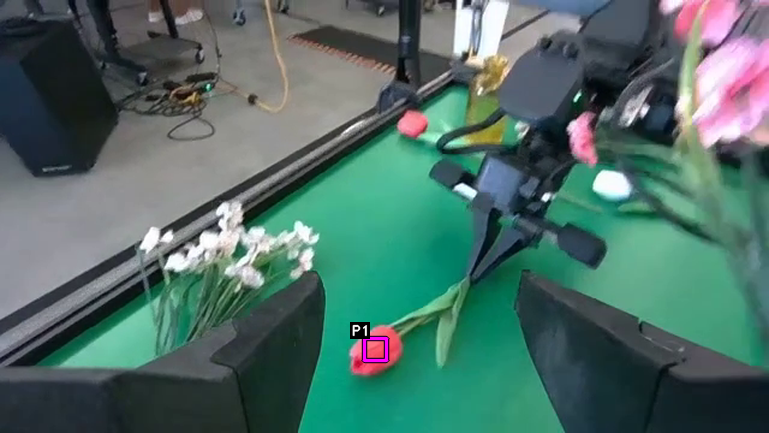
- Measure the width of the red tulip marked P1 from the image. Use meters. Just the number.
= 0.033
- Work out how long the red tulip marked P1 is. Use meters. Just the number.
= 0.051
